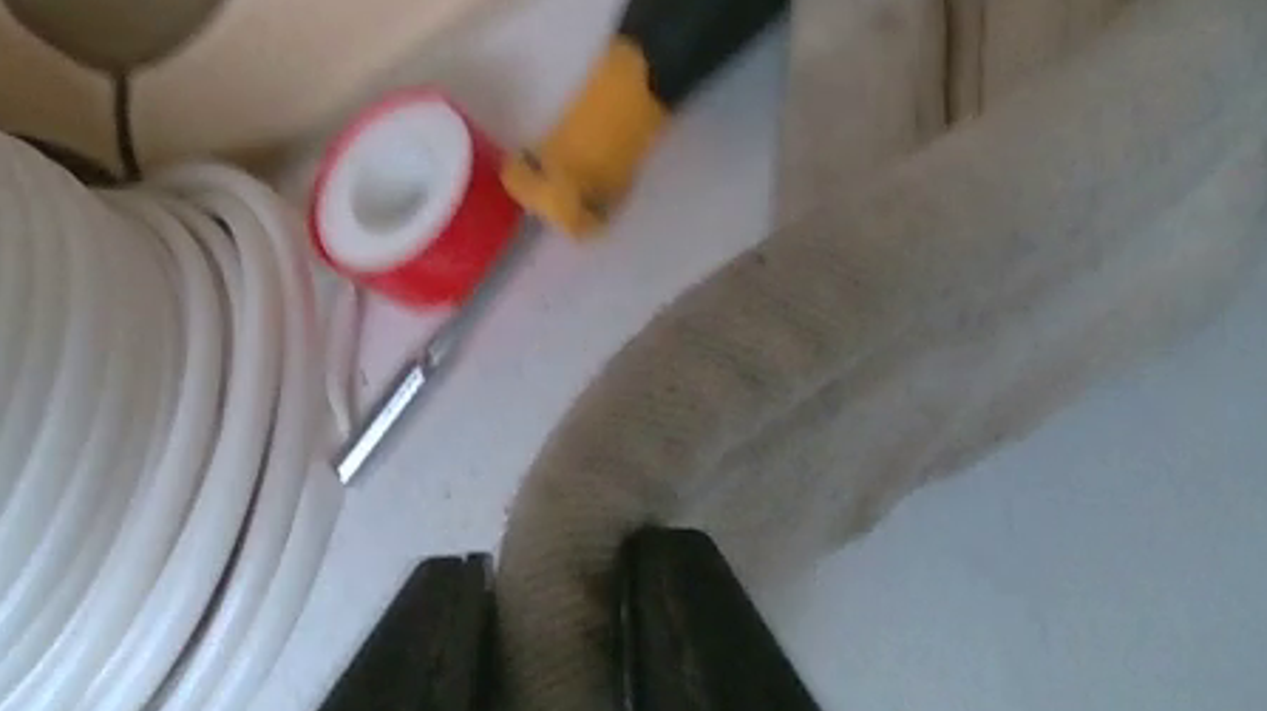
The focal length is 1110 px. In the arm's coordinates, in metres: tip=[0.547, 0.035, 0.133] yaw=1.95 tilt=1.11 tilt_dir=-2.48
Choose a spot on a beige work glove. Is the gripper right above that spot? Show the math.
Beige work glove: at (996, 245)
Going straight down, the gripper lands at: (543, 590)
Error right in the picture ≈ 0.039 m
Error up in the picture ≈ 0.041 m
Picture right, in the arm's axes = (cos(yaw), sin(yaw)) = (cos(1.95), sin(1.95)) = (-0.370, 0.929)
Picture up, in the arm's axes = (-sin(yaw), cos(yaw)) = (-0.929, -0.370)
Move = error right * picture right + error up * picture up = 0.039 * (-0.370, 0.929) + 0.041 * (-0.929, -0.370) = (-0.053, 0.021) m
New position = tip + move = (0.547, 0.035) + (-0.053, 0.021) = (0.494, 0.056) m
Distance to move = sqrt((-0.053)^2 + 0.021^2) = 0.057 m
Lined up (within 0.02 m)? 0.057 >= 0.02, so no
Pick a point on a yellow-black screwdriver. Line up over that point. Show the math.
Yellow-black screwdriver: at (684, 32)
Going straight down, the gripper lands at: (543, 590)
Error right in the picture ≈ -0.015 m (measured in the arm's xy plane; from this camera angle, the point appears right of the landing spot)
Error up in the picture ≈ 0.137 m
Picture right, in the arm's axes = (cos(yaw), sin(yaw)) = (cos(1.95), sin(1.95)) = (-0.370, 0.929)
Picture up, in the arm's axes = (-sin(yaw), cos(yaw)) = (-0.929, -0.370)
Move = error right * picture right + error up * picture up = -0.015 * (-0.370, 0.929) + 0.137 * (-0.929, -0.370) = (-0.122, -0.065) m
New position = tip + move = (0.547, 0.035) + (-0.122, -0.065) = (0.425, -0.030) m
Distance to move = sqrt((-0.122)^2 + (-0.065)^2) = 0.138 m
Lined up already (within 0.02 m)? 0.138 >= 0.02, so no
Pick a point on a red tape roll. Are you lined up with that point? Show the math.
Red tape roll: at (406, 196)
Going straight down, the gripper lands at: (543, 590)
Error right in the picture ≈ -0.091 m
Error up in the picture ≈ 0.121 m
Picture right, in the arm's axes = (cos(yaw), sin(yaw)) = (cos(1.95), sin(1.95)) = (-0.370, 0.929)
Picture up, in the arm's axes = (-sin(yaw), cos(yaw)) = (-0.929, -0.370)
Move = error right * picture right + error up * picture up = -0.091 * (-0.370, 0.929) + 0.121 * (-0.929, -0.370) = (-0.079, -0.129) m
New position = tip + move = (0.547, 0.035) + (-0.079, -0.129) = (0.468, -0.094) m
Distance to move = sqrt((-0.079)^2 + (-0.129)^2) = 0.151 m
Lined up (within 0.02 m)? 0.151 >= 0.02, so no
